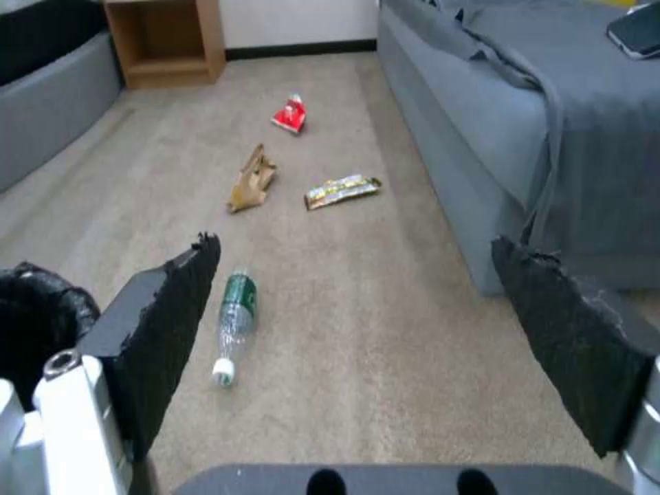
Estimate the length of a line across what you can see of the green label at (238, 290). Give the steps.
Actual span: about 5.6 cm
Edge pixels: (226, 285), (256, 299)
Span in the image = sqrt((256 - 226)^2 + (299 - 285)^2) = 33 px
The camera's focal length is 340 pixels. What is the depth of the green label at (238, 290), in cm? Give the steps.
Distance from the camera = focal length * actual span / span in the image = 340 * 5.6 / 33 = 57.7 cm
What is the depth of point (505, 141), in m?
0.505
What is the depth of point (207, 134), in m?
1.195
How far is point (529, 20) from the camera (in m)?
0.690
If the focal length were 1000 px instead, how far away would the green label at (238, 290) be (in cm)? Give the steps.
Distance from the camera = focal length * actual span / span in the image = 1000 * 5.6 / 33 = 169.7 cm
